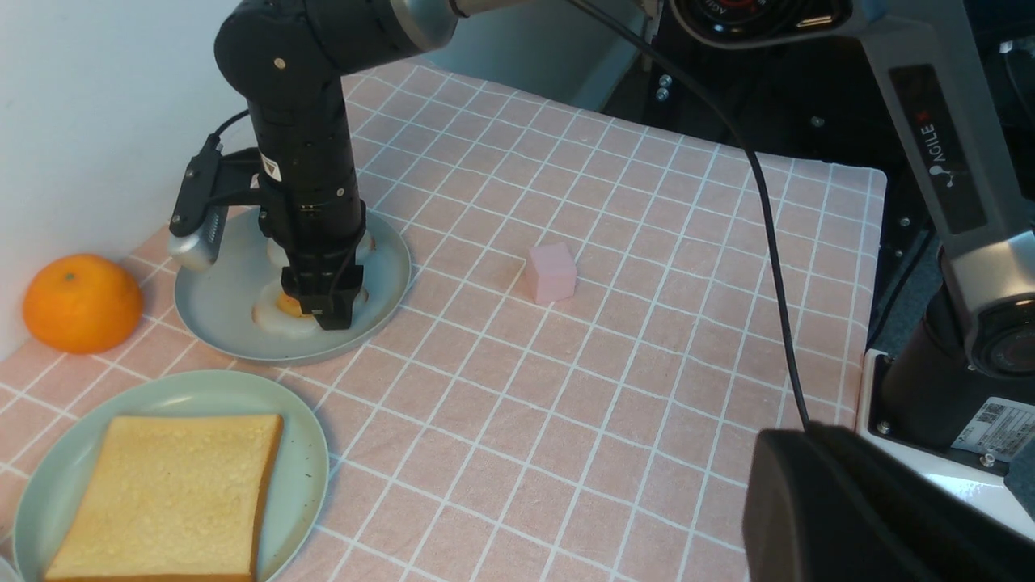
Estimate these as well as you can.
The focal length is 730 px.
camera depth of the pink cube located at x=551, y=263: 64 centimeters.
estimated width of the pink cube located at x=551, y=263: 4 centimeters.
